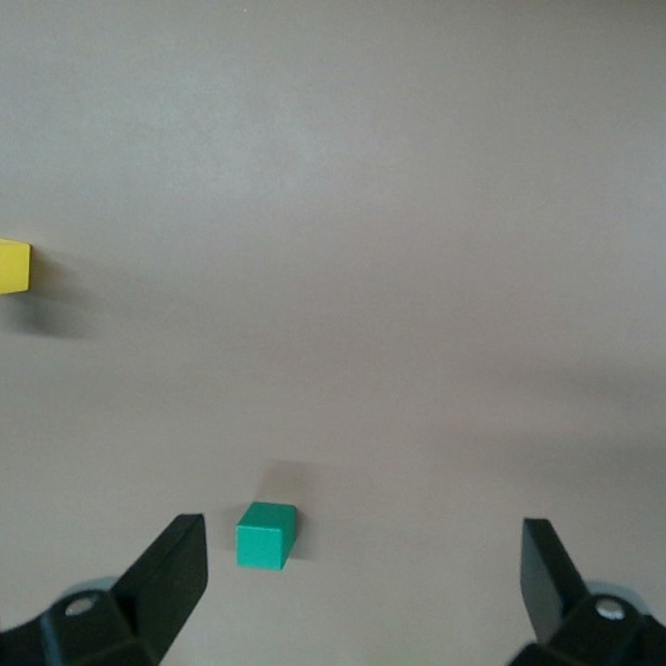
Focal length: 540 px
A tight bounding box around the blue block near <265, 530> must grow to also include the yellow block near <11, 253>. Which side edge has to be pushed outward, the left or right one?

left

Which side of the frame, left or right, would you cut away to lose the yellow block near <11, 253> while keeping the blue block near <265, 530>?

left

Viewing this photo on a small screen that starts at the top and scrolls down, which of the yellow block near <11, 253> or the blue block near <265, 530> comes into view last?

the blue block

